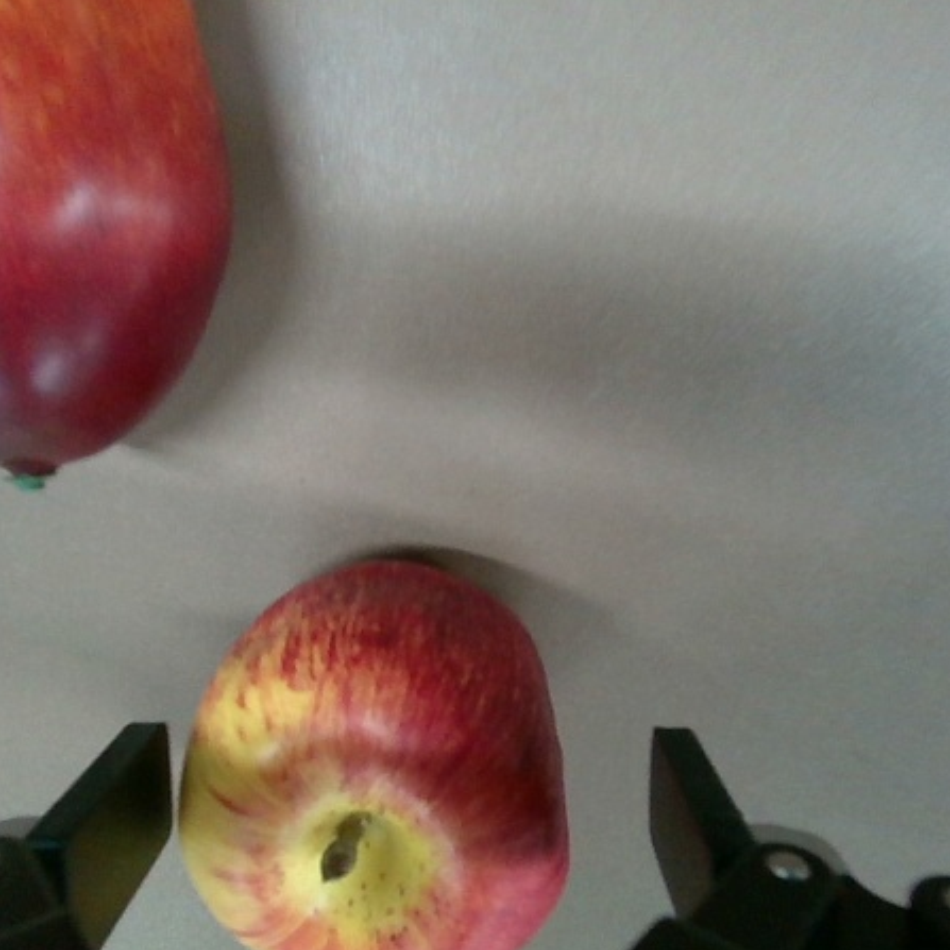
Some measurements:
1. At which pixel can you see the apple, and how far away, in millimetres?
x=377, y=766, 128 millimetres
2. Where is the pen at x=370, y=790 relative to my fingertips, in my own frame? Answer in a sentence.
I can't spot any pen.
